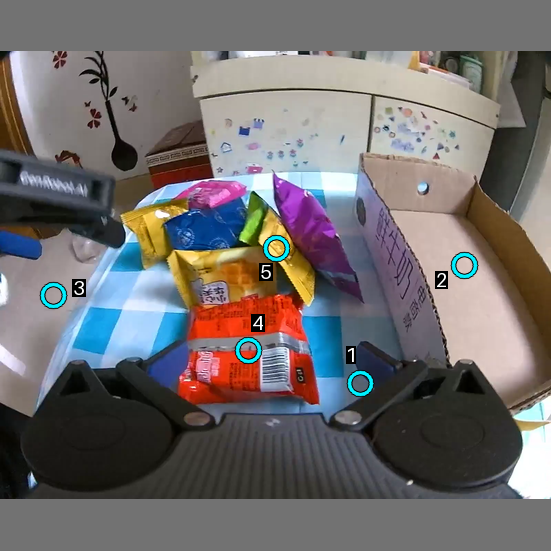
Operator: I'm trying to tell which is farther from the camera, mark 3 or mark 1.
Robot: mark 3
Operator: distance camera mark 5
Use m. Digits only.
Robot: 0.179
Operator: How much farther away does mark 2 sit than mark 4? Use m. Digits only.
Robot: 0.062
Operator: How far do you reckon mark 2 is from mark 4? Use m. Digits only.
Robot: 0.249
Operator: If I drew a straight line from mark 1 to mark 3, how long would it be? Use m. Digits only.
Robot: 0.943
